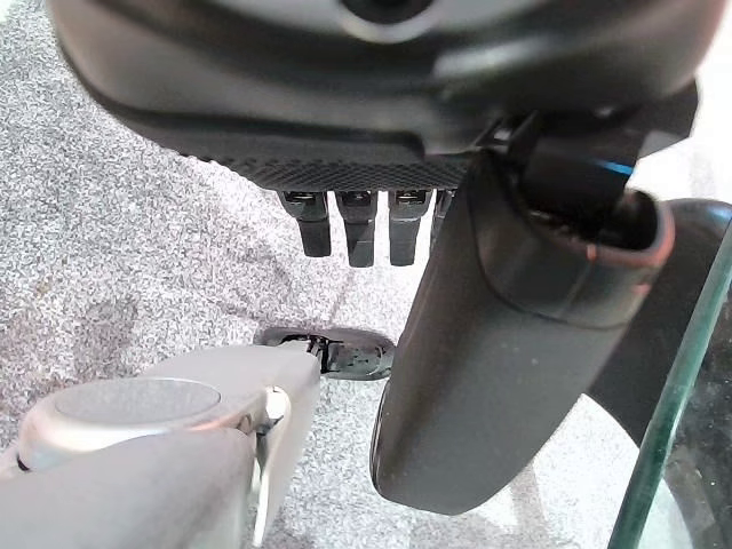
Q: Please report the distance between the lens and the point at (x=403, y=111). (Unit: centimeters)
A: about 5.0 centimeters
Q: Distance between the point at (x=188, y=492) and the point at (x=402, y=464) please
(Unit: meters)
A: about 0.078 meters
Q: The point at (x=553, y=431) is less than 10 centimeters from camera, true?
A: yes
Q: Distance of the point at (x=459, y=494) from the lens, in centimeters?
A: about 8.6 centimeters
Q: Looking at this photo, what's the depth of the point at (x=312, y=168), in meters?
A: about 0.082 meters
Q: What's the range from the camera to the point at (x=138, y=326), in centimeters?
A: about 42.3 centimeters
